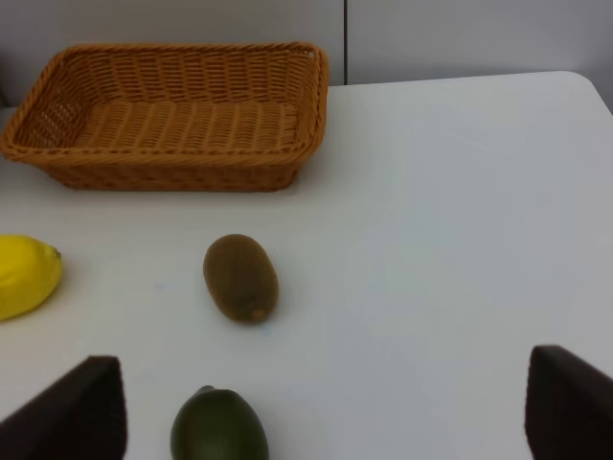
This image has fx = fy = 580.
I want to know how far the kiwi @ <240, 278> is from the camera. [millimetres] around 421 millimetres
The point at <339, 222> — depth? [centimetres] around 51.7 centimetres
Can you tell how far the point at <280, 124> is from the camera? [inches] around 24.5 inches
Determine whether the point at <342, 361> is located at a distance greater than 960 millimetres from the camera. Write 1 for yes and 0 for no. 0
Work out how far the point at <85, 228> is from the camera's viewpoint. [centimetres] around 52.0 centimetres
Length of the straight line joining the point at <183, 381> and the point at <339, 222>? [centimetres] around 19.2 centimetres
